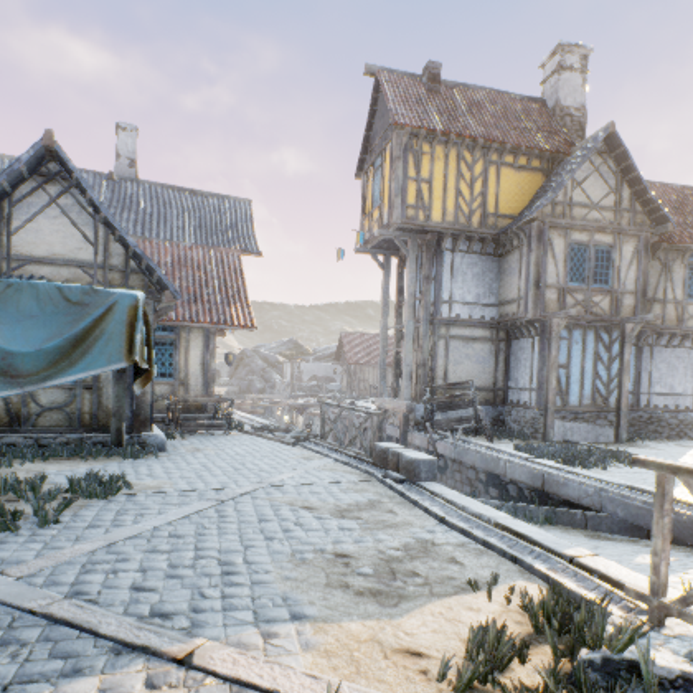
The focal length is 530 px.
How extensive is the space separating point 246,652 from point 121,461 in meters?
8.08

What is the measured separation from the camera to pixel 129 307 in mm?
8505

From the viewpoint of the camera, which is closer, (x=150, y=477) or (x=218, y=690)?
(x=218, y=690)

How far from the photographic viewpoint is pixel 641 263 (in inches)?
693

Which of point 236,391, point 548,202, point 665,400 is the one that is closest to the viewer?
point 548,202

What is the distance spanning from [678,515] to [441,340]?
11.5 m

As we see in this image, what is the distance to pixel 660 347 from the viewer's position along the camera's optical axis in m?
19.6

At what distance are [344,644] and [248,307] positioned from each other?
15.6 meters

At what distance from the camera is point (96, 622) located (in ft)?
12.1

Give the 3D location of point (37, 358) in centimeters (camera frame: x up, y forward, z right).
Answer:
(-21, 790, -456)

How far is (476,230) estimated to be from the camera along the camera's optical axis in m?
18.4

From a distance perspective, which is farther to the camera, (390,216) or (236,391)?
(236,391)

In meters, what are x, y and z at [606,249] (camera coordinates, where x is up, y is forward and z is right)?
(3.08, 17.43, 8.51)

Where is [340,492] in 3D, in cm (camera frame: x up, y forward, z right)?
(-239, 840, -8)

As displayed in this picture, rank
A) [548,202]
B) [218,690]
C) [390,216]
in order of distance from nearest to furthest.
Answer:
[218,690] → [548,202] → [390,216]

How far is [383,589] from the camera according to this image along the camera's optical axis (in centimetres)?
455

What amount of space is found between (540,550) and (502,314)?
46.4 ft

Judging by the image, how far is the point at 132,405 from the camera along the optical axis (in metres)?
11.8

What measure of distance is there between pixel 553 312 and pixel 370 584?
45.6 feet

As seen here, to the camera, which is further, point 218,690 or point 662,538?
point 662,538

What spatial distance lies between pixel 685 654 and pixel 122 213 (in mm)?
23451

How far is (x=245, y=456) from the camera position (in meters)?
11.6

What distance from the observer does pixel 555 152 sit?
18893 millimetres
